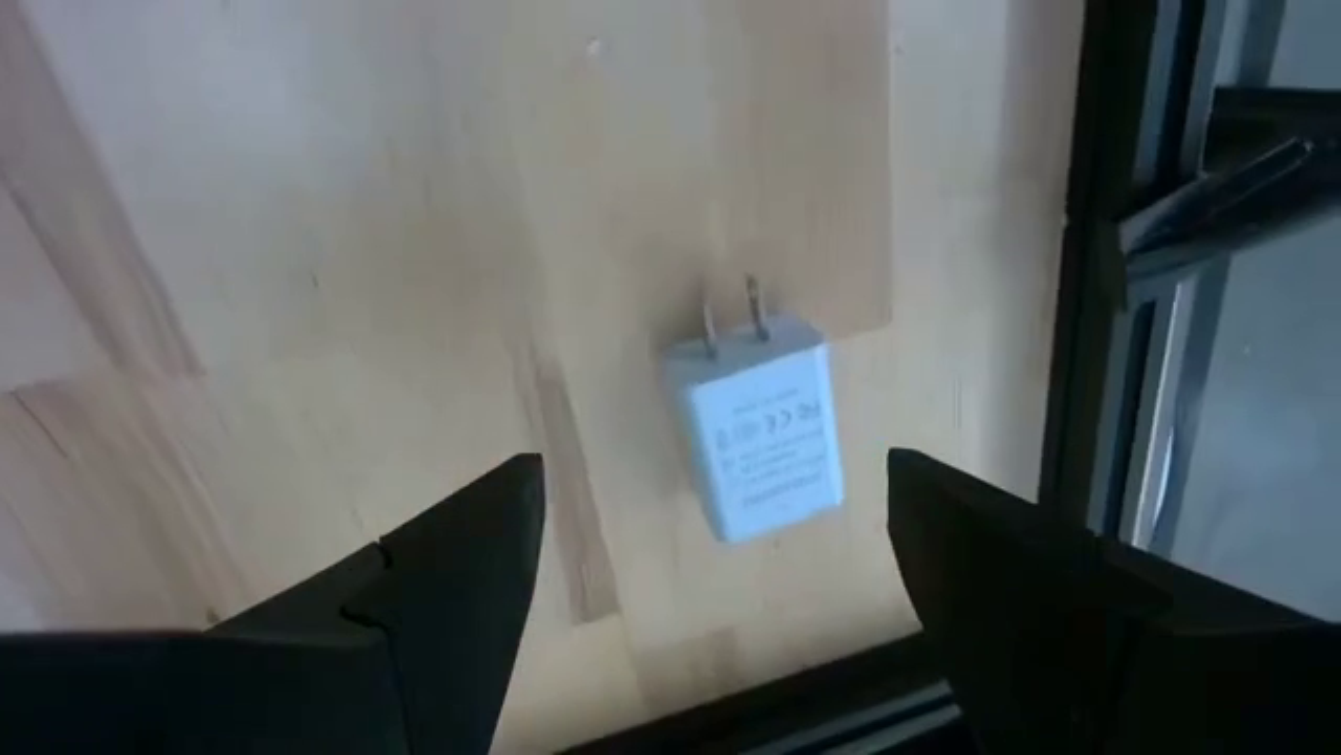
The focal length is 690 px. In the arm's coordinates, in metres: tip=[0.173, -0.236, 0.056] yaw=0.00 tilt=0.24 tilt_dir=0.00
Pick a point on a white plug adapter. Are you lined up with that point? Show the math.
White plug adapter: at (757, 439)
Spot straight below the gripper: (643, 353)
Gap right in the picture ≈ 0.023 m
Gap up in the picture ≈ -0.016 m
Picture right, in the arm's axes = (cos(yaw), sin(yaw)) = (cos(0.00), sin(0.00)) = (1.000, 0.000)
Picture up, in the arm's axes = (-sin(yaw), cos(yaw)) = (0.000, 1.000)
Move = gap right · picture right + gap up · picture up = 0.023 · (1.000, 0.000) + (-0.016) · (0.000, 1.000) = (0.023, -0.016) m
New position = tip + move = (0.173, -0.236) + (0.023, -0.016) = (0.196, -0.252) m
Length of the move = √(0.023² + (-0.016)²) = 0.028 m
Lined up (within 0.02 m)? 0.028 ≥ 0.02, so no
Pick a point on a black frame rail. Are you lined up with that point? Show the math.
Black frame rail: at (1107, 273)
Spot straight below the gripper: (643, 353)
Gap right in the picture ≈ 0.117 m
Gap up in the picture ≈ 0.019 m
Picture right, in the arm's axes = (cos(yaw), sin(yaw)) = (cos(0.00), sin(0.00)) = (1.000, 0.000)
Picture up, in the arm's axes = (-sin(yaw), cos(yaw)) = (0.000, 1.000)
Move = gap right · picture right + gap up · picture up = 0.117 · (1.000, 0.000) + 0.019 · (0.000, 1.000) = (0.117, 0.019) m
New position = tip + move = (0.173, -0.236) + (0.117, 0.019) = (0.290, -0.217) m
Length of the move = √(0.117² + 0.019²) = 0.119 m
Lined up (within 0.02 m)? 0.119 ≥ 0.02, so no
